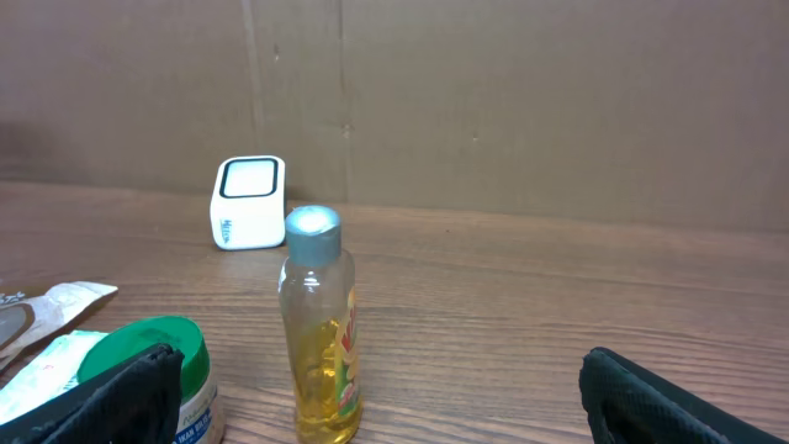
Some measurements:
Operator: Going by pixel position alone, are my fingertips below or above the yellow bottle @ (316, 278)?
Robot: below
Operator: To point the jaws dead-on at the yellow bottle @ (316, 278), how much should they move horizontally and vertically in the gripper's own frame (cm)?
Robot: left: 4.3 cm; down: 5.2 cm
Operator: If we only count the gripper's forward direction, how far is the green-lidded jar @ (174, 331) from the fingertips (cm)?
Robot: 12.8 cm
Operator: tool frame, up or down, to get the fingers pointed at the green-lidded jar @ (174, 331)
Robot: down
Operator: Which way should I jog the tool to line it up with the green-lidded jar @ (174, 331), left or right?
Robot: left
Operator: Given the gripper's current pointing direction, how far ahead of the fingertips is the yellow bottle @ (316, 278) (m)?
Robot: 0.119 m
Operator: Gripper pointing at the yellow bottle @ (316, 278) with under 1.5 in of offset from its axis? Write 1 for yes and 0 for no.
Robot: 0
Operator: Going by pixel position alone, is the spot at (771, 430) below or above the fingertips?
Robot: below
